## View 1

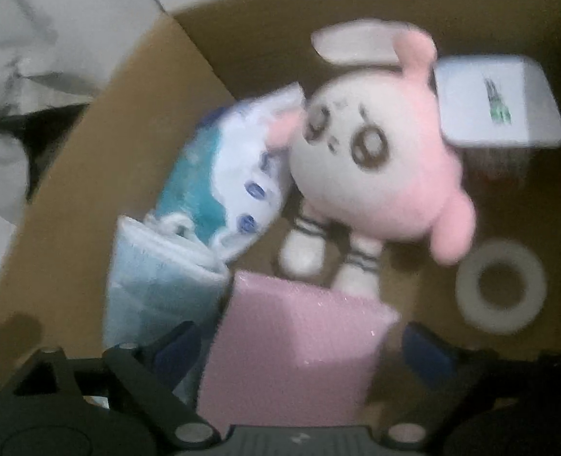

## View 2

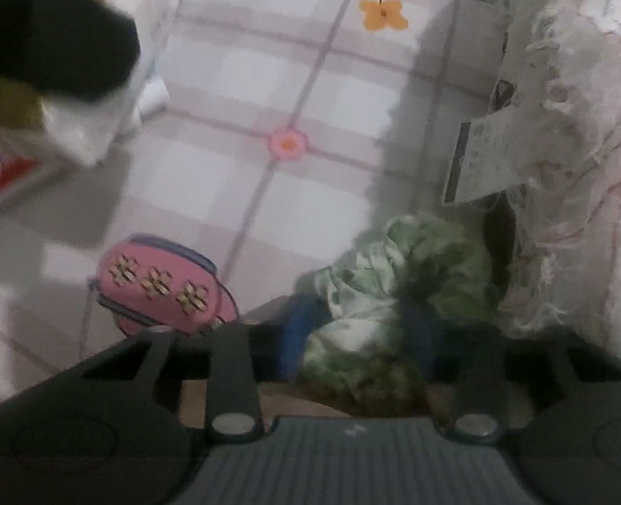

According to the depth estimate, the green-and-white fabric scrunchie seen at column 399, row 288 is 135 mm from the camera.
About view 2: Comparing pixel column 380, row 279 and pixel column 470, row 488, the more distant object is pixel column 380, row 279.
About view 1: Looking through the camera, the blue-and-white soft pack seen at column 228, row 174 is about 207 mm away.
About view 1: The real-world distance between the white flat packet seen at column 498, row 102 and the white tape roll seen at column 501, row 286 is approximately 92 mm.
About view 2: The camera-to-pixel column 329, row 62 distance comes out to 214 mm.
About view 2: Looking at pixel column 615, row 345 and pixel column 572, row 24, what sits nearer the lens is pixel column 615, row 345.
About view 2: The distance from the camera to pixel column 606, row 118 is 80 mm.
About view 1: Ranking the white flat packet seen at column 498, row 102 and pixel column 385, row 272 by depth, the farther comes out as pixel column 385, row 272.
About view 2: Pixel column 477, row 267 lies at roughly 132 mm from the camera.
